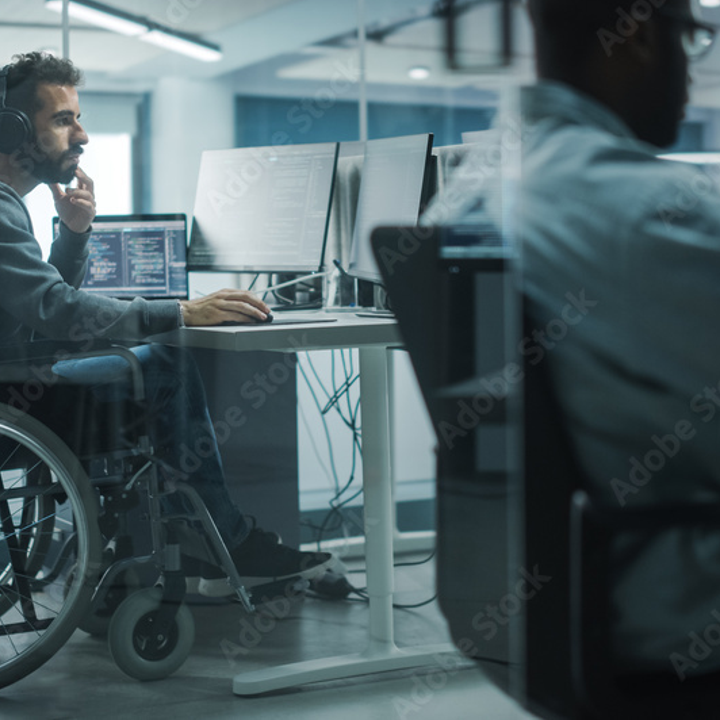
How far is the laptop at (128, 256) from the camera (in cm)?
288.3
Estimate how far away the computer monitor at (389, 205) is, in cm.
250.2
